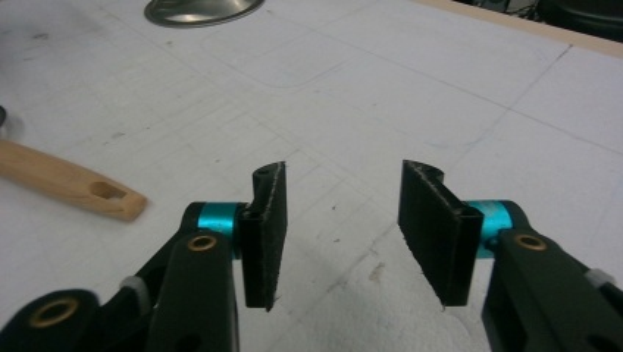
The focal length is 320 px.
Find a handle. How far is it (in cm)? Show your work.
Pixel: (35, 169)
Edges: (62, 199), (76, 165)
Size in pixels = √((76 − 62)² + (199 − 165)²) = 37 px
Physical size ≈ 2.0 cm
Depth = focal length × physical size / size in pixels = 320 × 2.0 / 37 = 17.3 cm
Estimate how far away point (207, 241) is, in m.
0.072
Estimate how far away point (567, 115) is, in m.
0.215
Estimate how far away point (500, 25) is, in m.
0.313
